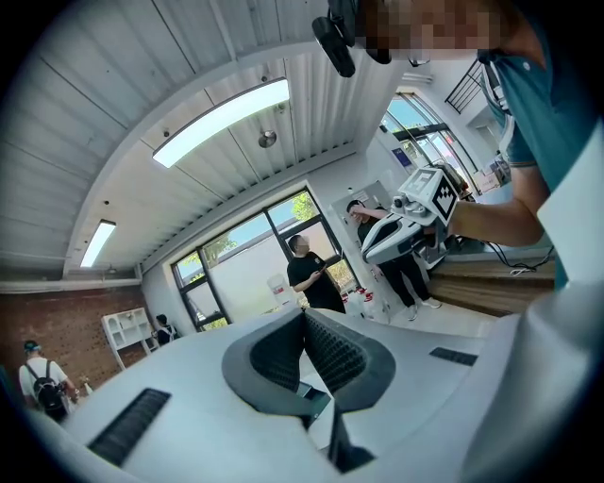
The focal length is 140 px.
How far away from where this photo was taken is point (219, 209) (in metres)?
2.811

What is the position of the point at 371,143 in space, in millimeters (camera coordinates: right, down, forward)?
(1798, -2461, 3099)

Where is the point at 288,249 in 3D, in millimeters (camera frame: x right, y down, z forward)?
(-312, 255, 3156)

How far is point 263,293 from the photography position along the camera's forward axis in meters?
3.063

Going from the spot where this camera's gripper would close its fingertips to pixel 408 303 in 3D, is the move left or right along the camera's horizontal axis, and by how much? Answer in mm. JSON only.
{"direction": "right", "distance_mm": 1711}

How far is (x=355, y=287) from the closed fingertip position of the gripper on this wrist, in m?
3.355

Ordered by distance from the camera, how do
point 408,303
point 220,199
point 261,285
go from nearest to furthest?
point 408,303, point 220,199, point 261,285

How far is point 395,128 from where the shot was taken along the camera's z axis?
11.857ft

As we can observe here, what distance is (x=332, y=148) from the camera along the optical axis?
2.949 metres

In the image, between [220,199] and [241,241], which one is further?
[241,241]

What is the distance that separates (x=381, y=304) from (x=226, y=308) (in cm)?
337.2

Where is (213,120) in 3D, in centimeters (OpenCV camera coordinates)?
(-78.4, -104.8, 92.3)

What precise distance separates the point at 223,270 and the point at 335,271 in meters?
2.667

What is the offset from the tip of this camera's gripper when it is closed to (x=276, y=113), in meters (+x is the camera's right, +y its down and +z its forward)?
(-0.365, -1.757, 1.452)

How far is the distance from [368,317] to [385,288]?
1.854 ft

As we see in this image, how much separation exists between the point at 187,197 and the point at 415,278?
3971 millimetres

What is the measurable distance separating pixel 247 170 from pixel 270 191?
688 mm

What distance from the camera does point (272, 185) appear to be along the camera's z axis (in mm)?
2852

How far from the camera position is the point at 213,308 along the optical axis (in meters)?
3.076

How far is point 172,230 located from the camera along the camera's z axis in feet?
8.411

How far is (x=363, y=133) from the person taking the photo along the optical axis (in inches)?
96.72

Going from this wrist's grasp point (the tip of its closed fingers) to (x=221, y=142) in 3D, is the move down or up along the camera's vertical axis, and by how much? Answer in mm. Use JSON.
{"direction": "up", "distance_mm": 1355}

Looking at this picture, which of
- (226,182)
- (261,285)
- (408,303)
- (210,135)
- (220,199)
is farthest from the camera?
(261,285)

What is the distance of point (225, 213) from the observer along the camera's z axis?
281.3cm

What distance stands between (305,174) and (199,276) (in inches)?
144.24

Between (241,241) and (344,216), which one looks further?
(241,241)
